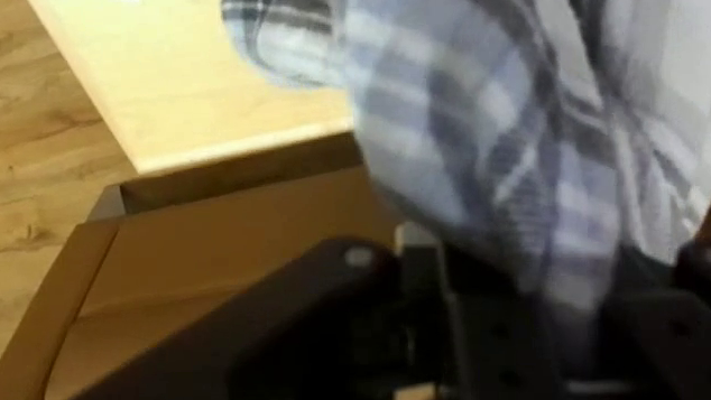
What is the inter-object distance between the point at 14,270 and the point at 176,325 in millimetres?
711

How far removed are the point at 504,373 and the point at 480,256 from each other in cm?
3.5

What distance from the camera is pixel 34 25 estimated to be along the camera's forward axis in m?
1.225

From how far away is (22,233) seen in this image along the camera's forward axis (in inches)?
60.79

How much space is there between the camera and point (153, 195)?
1381mm

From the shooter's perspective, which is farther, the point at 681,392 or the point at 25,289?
the point at 25,289

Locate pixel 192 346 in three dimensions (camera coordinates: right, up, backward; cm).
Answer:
(-2.0, -1.8, -10.3)

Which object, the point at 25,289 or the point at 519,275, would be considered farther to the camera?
the point at 25,289

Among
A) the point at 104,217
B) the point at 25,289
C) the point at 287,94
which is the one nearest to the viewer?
the point at 287,94

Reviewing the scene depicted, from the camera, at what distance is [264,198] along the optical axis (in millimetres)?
1203

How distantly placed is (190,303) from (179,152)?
39.3 centimetres

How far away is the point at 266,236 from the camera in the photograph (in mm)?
1131

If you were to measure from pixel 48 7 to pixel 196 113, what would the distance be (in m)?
0.148

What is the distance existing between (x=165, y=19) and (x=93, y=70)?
89 mm

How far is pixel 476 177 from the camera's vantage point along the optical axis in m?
0.128

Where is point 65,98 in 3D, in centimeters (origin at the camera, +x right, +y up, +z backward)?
(-47.0, 16.6, -131.5)

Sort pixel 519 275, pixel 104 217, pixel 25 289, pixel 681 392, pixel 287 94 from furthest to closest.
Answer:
pixel 25 289 → pixel 104 217 → pixel 287 94 → pixel 519 275 → pixel 681 392

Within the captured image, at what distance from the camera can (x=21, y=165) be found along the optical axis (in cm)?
142.5

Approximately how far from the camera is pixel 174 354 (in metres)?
0.101

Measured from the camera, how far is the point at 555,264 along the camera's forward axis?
122 millimetres

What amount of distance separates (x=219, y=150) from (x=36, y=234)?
3.107 feet

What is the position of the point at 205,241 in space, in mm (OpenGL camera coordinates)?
(-213, -58, -1174)
